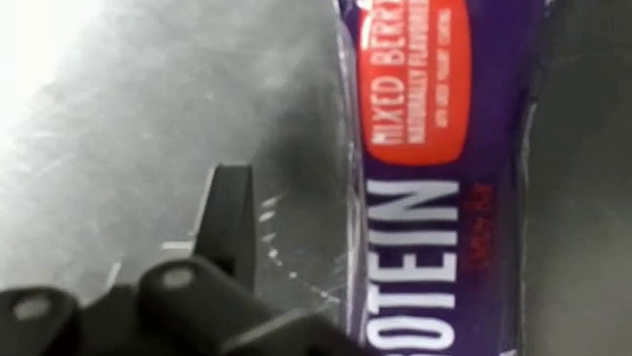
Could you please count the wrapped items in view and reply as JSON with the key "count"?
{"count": 1}
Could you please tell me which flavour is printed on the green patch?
The patch is actually red; it says mixed berry.
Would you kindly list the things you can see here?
I can see a purple protein bar wrapper, a grey surface and part of a black gripper.
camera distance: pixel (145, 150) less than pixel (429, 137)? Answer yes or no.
no
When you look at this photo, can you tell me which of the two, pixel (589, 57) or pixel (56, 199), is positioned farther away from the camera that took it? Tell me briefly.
Pixel (56, 199) lies farther out.
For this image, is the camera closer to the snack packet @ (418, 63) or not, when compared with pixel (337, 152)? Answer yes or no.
yes
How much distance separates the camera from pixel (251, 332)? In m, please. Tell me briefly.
0.099 meters from the camera.
